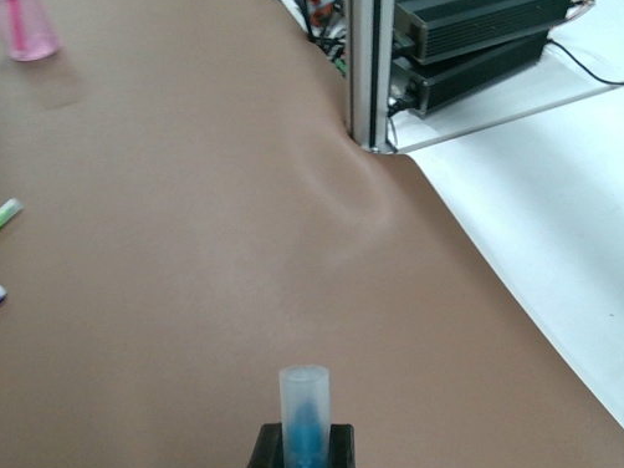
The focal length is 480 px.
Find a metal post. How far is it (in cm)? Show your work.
Location: (367, 62)
Endpoints: (347, 62), (390, 63)
Size in the image = sqrt((390 - 347)^2 + (63 - 62)^2) = 43 px
Real size: about 4.9 cm
Distance = focal length * real size / size in the image = 480 * 4.9 / 43 = 54.7 cm
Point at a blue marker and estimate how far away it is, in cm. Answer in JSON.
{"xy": [305, 430], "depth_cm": 14.4}
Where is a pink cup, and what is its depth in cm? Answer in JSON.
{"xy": [15, 16], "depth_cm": 72.2}
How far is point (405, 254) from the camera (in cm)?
51.9
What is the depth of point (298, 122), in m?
0.658
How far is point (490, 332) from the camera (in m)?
0.462
